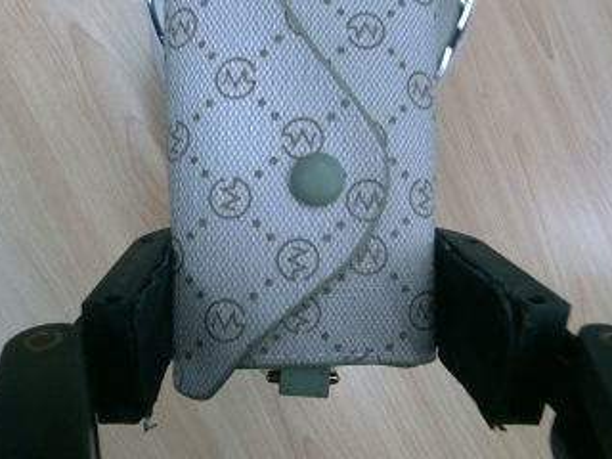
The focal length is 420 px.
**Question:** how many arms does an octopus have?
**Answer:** an octopus has eight arms.

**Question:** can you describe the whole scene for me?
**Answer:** a grey patterned pouch or small bag with green trim and a round green button is held between two black gripper fingers. below it is a pale surface with a wood grain look. bits of shiny metal show at the top on both sides of the bag.

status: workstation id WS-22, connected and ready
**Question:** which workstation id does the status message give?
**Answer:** it's WS-22

**Question:** Depth estimate for point (370, 176), please. Give it in metres. Round it.
**Answer:** 0.09 m.

**Question:** Camera distance of the flat grey woven-fabric pouch near (299, 180)? Give it in metres. Round it.
**Answer:** 0.08 m.

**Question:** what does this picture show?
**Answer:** it shows a grey pouch-like bag with a repeating circled-letter pattern between two black gripper fingers, over a pale wood-look surface.

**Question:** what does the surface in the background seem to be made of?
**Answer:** it looks like light-coloured wood or a wood-effect laminate.

